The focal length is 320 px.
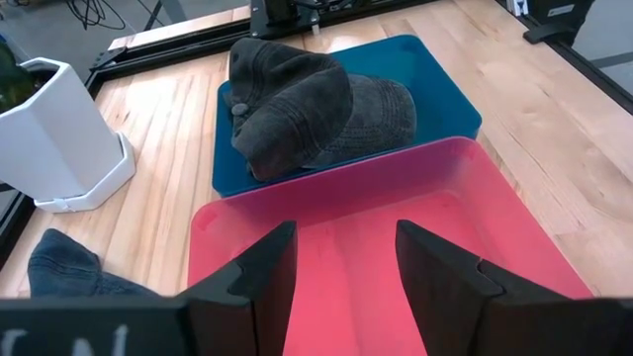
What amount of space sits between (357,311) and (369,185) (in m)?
0.113

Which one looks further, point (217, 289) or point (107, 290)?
point (107, 290)

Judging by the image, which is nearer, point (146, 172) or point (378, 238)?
point (378, 238)

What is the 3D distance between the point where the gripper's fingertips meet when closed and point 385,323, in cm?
18.5

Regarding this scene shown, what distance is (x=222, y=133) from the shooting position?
343mm

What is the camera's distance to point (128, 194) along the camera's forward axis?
416mm

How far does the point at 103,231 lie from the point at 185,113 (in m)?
0.216

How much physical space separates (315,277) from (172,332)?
27.0 cm

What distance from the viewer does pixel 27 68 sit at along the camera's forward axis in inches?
14.39

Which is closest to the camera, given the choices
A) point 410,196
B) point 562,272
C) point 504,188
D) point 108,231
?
point 562,272

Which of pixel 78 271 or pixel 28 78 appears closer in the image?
pixel 78 271

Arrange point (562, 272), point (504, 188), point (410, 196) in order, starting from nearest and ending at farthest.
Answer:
point (562, 272)
point (504, 188)
point (410, 196)

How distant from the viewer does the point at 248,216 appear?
0.303 meters

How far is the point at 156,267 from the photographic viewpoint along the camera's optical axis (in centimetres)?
33.9

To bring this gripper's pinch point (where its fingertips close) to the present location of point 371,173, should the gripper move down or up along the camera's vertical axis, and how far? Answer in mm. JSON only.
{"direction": "up", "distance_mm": 26}

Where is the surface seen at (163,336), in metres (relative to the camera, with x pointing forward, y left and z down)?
(0.036, 0.018, 0.017)

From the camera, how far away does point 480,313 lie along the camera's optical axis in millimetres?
60

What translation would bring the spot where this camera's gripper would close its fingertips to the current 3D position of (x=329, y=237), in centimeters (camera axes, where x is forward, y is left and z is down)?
(20.9, 0.0, 3.7)

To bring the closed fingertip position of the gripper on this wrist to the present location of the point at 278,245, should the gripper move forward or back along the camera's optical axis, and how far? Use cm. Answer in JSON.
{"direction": "back", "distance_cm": 2.5}

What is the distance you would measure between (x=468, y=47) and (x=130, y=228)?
1.739 feet

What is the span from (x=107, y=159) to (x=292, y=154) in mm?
282

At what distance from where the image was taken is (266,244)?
0.282 ft

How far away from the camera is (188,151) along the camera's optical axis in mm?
450

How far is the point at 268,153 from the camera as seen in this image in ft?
0.848

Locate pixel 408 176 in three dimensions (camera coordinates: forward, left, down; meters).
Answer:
(0.306, -0.086, -0.005)

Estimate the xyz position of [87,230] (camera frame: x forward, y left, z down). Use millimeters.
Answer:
(389, 284, 60)

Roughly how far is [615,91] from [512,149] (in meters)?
0.155
